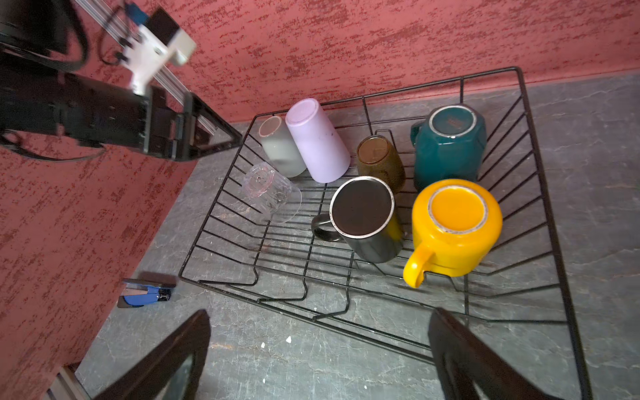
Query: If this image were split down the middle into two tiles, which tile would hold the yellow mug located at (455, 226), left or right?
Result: right
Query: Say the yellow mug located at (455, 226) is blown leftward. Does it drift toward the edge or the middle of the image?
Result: the middle
